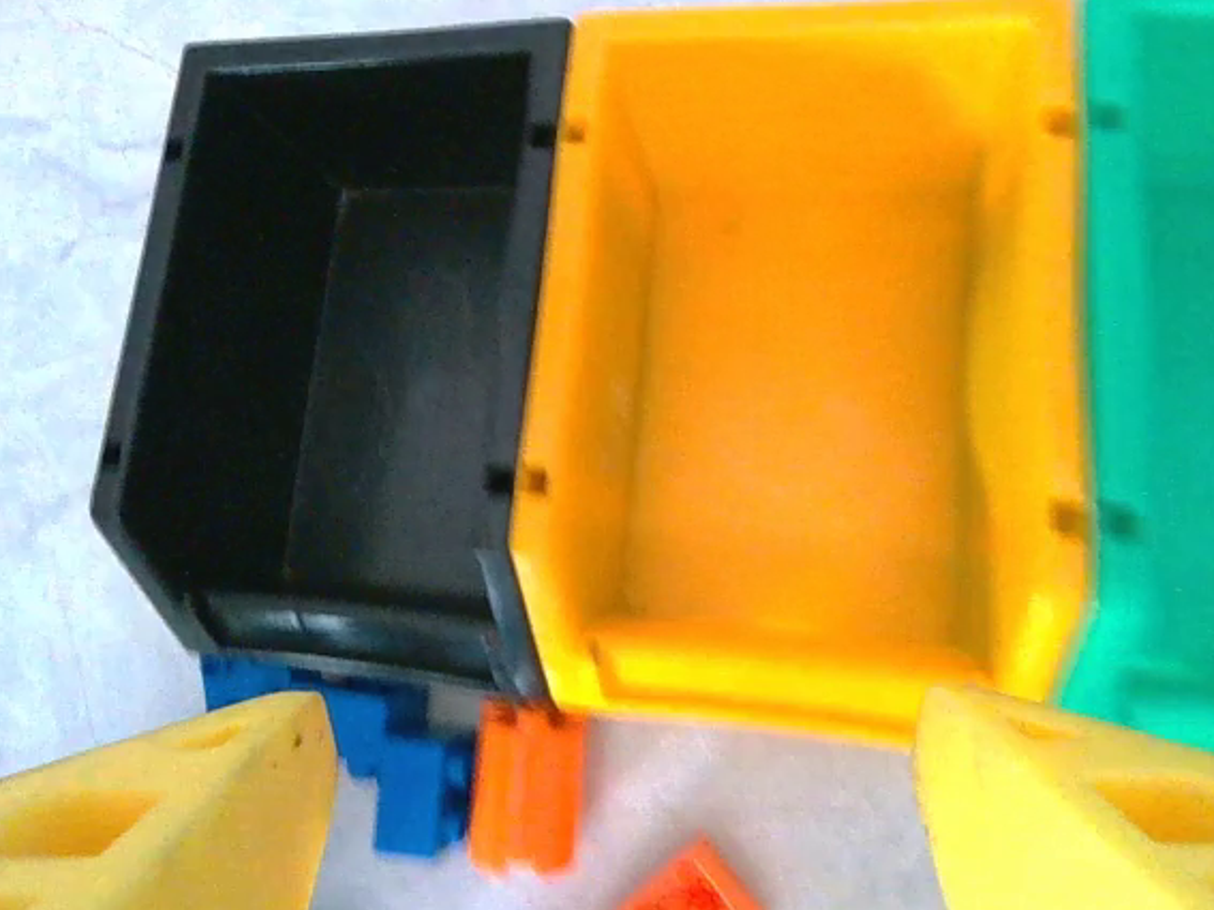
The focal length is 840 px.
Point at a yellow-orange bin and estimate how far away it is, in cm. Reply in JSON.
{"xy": [799, 504], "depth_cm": 25.5}
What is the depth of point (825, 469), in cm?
25.5
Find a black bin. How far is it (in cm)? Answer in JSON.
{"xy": [309, 461], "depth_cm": 29.7}
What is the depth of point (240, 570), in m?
0.27
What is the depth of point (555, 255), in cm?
20.6
